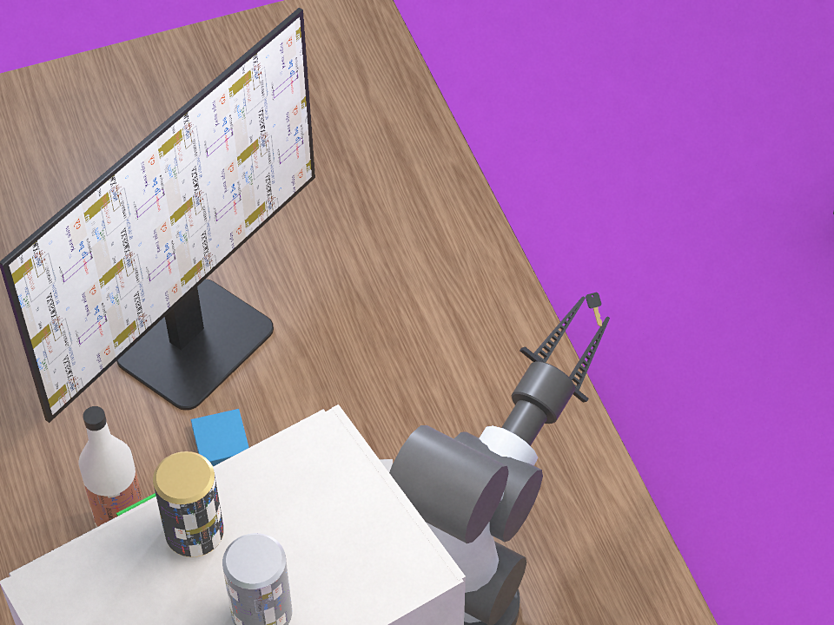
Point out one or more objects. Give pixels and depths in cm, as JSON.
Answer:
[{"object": "key", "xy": [594, 304], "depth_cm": 258.7}, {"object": "monitor", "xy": [168, 239], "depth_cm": 274.3}]

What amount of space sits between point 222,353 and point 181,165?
41.0cm

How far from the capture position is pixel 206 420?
2871mm

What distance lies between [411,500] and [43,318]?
63.8cm

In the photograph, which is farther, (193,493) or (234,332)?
(234,332)

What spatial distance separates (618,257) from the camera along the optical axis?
13.857 feet

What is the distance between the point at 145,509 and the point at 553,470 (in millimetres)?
910

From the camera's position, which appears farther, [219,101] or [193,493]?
[219,101]

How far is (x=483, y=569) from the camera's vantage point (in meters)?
2.497

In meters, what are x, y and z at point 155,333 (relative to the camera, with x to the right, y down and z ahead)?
(-0.421, 0.034, 2.989)

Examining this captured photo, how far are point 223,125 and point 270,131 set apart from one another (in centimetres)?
13.4

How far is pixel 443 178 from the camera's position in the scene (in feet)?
10.496

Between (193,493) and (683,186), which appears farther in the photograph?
(683,186)

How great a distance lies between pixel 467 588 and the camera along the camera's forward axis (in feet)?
8.357

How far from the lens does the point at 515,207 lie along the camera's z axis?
4.313 m

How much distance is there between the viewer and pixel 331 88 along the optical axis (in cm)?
332.9

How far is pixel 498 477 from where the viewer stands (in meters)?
2.273

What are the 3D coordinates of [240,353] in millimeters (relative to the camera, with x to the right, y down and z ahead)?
(-283, 66, 2965)
